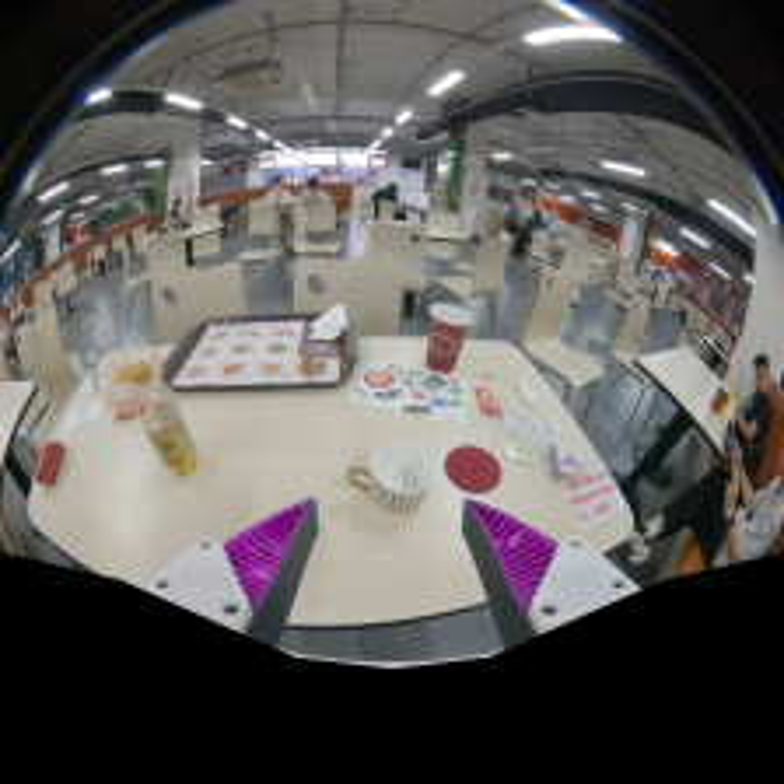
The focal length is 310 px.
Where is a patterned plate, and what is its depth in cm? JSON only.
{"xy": [407, 393], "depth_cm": 56.8}
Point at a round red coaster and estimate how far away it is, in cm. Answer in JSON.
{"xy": [474, 467], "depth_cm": 44.5}
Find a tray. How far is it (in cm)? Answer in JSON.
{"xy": [257, 351], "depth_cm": 61.5}
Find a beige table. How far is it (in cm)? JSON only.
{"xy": [211, 509], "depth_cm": 33.1}
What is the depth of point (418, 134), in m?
5.516
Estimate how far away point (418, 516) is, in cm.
37.3
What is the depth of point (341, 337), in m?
0.681
